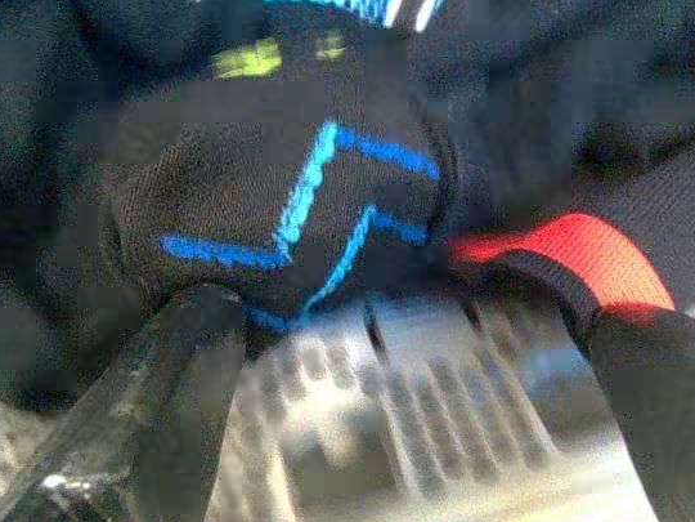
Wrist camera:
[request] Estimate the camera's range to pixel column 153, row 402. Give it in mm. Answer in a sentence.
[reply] The depth at pixel column 153, row 402 is 64 mm.
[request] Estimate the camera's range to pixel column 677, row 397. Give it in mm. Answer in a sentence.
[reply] The depth at pixel column 677, row 397 is 70 mm.
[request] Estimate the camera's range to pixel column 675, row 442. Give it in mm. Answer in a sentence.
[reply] The depth at pixel column 675, row 442 is 70 mm.
